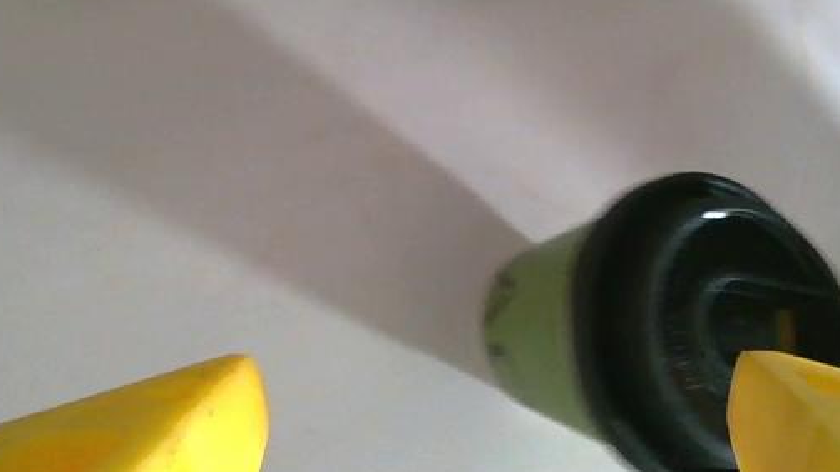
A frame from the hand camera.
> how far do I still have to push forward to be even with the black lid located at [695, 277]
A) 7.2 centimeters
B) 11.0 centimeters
A)
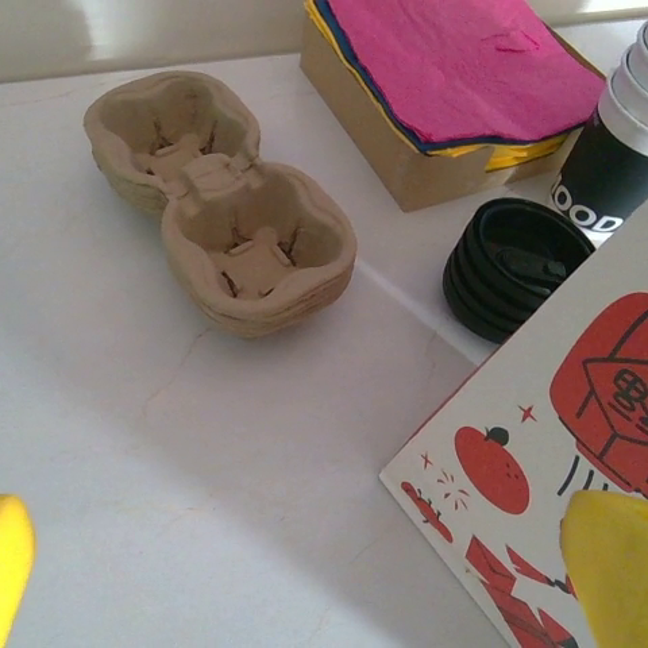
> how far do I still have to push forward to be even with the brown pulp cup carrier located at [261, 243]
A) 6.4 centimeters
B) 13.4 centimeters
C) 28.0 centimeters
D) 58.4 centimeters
C)
